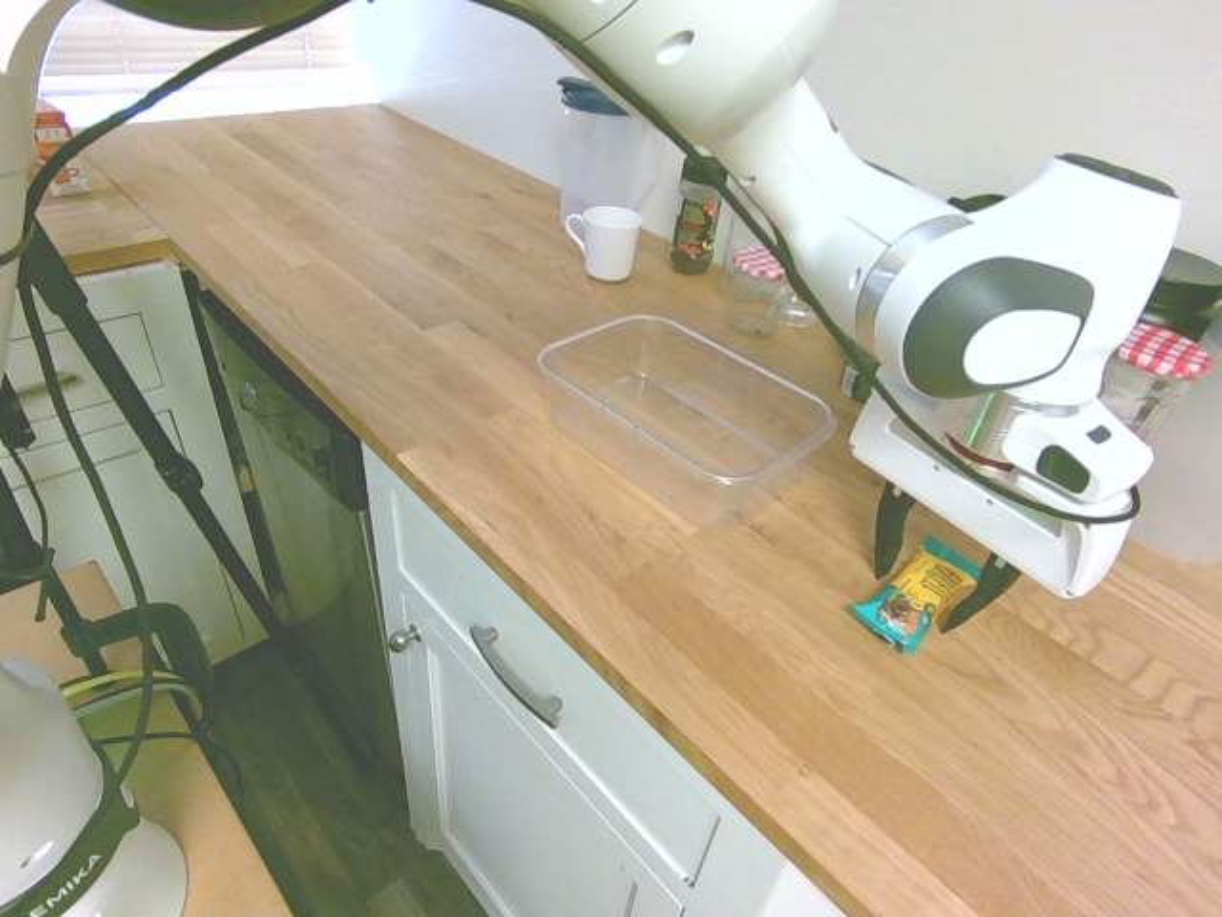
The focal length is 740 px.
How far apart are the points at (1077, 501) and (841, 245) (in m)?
0.215
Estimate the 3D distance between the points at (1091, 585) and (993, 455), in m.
0.104
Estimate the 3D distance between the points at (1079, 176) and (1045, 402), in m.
0.130
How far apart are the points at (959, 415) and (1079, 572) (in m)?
0.123
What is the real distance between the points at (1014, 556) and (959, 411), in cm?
11.3
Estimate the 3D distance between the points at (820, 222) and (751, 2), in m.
0.226
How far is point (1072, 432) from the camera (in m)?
0.455
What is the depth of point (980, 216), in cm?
40.1
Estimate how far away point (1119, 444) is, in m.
0.459
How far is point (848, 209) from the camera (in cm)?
44.8
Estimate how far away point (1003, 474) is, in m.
0.500
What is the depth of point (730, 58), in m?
0.259
